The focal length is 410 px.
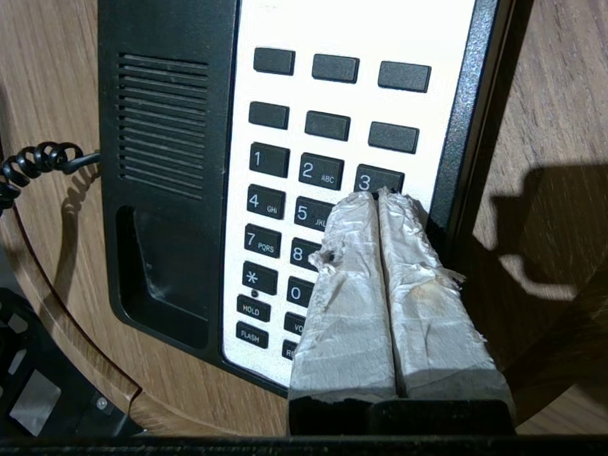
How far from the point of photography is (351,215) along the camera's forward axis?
110mm

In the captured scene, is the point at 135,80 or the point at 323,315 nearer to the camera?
the point at 323,315

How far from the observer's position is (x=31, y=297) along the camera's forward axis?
0.290 m

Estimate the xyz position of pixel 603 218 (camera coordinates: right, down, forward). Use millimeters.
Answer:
(106, -3, 135)

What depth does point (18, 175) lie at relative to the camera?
9.43 inches

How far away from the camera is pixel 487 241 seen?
0.508 ft

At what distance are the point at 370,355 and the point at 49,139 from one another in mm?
273

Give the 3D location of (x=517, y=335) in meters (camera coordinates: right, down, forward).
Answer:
(0.085, 0.043, 0.156)

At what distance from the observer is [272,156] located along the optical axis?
0.145m

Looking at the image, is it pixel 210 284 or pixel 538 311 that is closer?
pixel 538 311

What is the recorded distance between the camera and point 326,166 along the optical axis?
0.135 meters

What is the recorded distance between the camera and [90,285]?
0.268 meters

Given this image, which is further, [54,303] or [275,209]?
[54,303]

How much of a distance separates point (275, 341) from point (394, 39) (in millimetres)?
118

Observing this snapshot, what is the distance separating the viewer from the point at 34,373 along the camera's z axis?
485mm

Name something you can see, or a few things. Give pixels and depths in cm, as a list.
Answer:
- keys [313, 171]: 13.8 cm

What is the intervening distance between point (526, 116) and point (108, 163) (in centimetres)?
17.2

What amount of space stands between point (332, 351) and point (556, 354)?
0.365ft
